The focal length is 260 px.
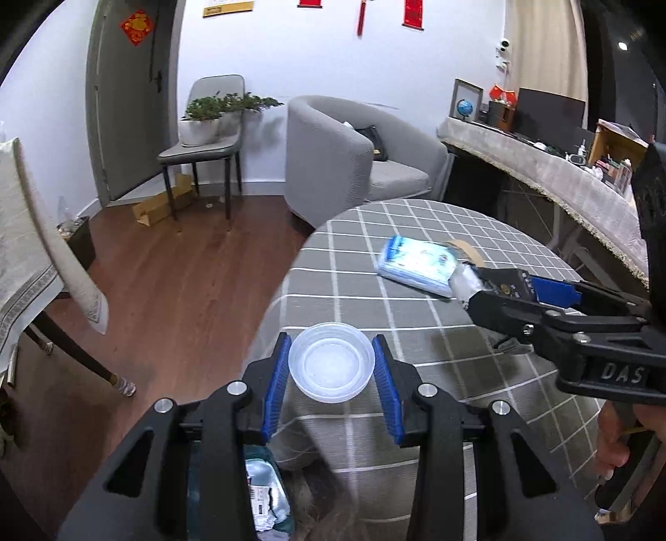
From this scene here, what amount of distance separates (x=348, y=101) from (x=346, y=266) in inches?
54.04

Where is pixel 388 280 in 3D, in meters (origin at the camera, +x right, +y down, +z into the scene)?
(0.051, 0.004, 0.226)

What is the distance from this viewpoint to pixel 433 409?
0.217 ft

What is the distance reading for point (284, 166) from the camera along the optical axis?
1515 millimetres

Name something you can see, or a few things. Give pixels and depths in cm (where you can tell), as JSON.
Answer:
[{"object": "long counter", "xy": [562, 174]}, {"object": "plant", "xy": [204, 141], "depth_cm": 105.6}, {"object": "grey armchair", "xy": [346, 158], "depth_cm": 80.7}, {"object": "clear plastic cup", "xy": [332, 368]}]

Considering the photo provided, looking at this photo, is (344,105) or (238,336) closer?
(238,336)

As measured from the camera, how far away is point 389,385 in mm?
83

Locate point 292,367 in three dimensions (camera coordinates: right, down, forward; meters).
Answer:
(-0.019, 0.045, 0.119)

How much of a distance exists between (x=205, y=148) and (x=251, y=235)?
1.636 feet

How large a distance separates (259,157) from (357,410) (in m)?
1.632

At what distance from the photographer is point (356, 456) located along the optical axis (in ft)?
0.360

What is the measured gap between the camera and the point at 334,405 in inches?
5.25

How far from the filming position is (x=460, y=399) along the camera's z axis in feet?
0.455

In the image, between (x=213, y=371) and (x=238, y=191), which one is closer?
(x=213, y=371)

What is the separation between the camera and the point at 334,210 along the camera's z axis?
3.164 feet

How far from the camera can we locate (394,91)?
1.246 metres

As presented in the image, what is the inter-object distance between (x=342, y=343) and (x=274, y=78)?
159.3 cm

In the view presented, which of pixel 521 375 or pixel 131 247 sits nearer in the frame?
pixel 521 375
